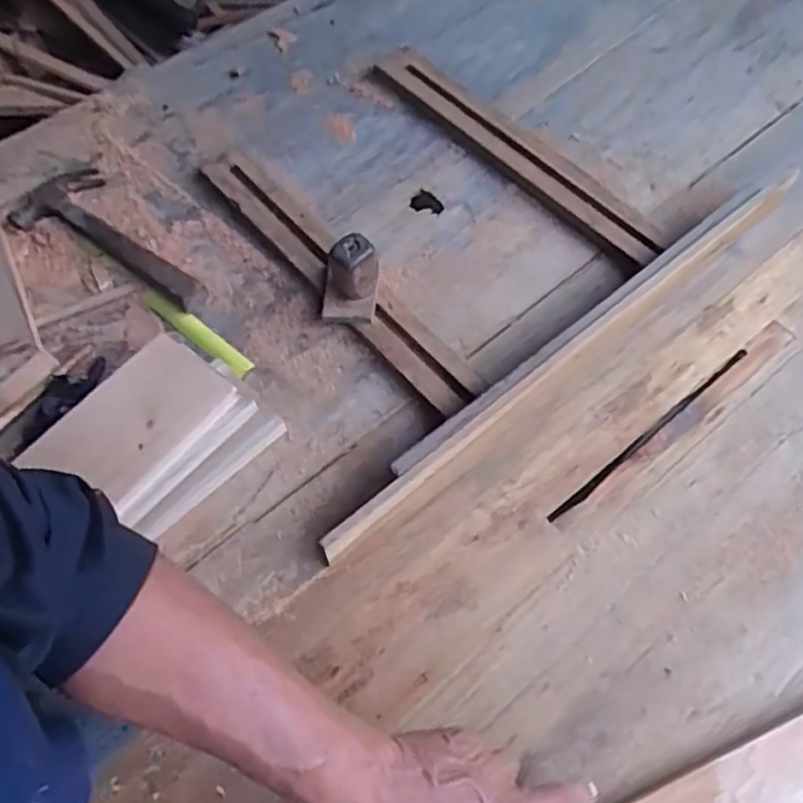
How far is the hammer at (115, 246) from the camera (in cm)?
73.7
